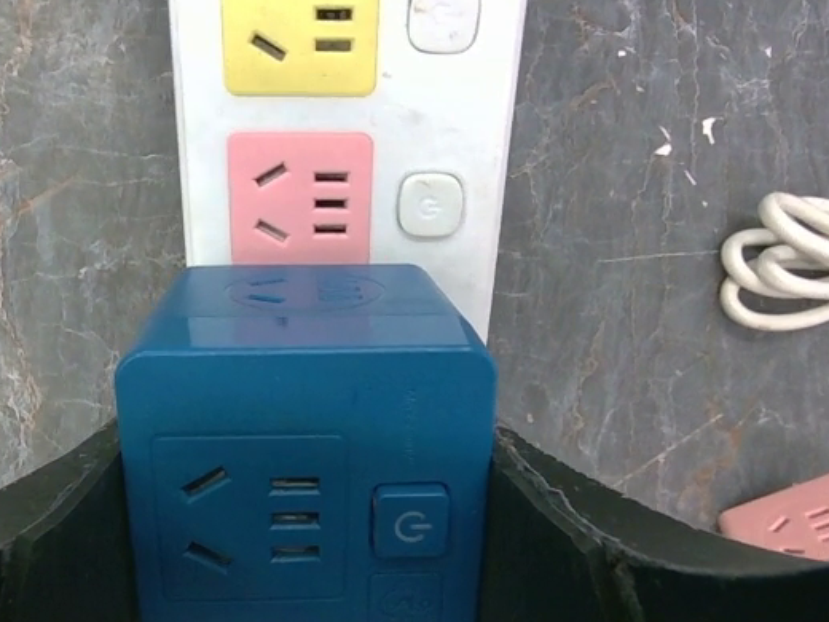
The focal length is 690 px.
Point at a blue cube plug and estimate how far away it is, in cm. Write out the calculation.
Position in the image: (303, 380)
Edge pixels: (125, 464), (489, 461)
Size in the image = √((489 − 125)² + (464 − 461)²) = 364 px
Physical size ≈ 5.6 cm
Depth = focal length × physical size ÷ size in the image = 690 × 5.6 ÷ 364 = 10.6 cm
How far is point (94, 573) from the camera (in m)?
0.095
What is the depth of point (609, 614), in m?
0.070
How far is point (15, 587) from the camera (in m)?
0.070
